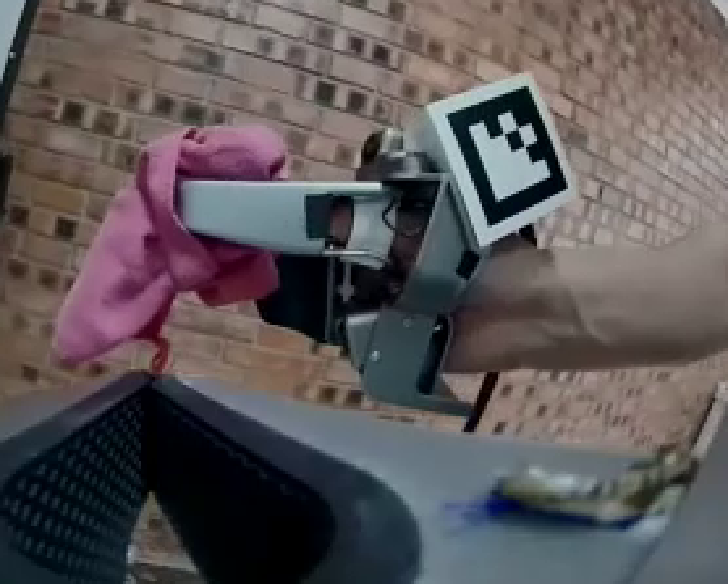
Tell me if the spot at pixel (438, 407) is beyond 50 centimeters from the camera.
no
Distance between the spot at pixel (6, 244) and the spot at pixel (252, 19) please
~73.4 centimeters
What's the distance to the spot at pixel (197, 98) from the camera position?
~67.7 centimeters
What's the camera's distance to the spot at pixel (6, 244)?
~60.1 centimeters
Of the two, the spot at pixel (252, 19) and the spot at pixel (485, 103), which is closest to the camera?
the spot at pixel (485, 103)
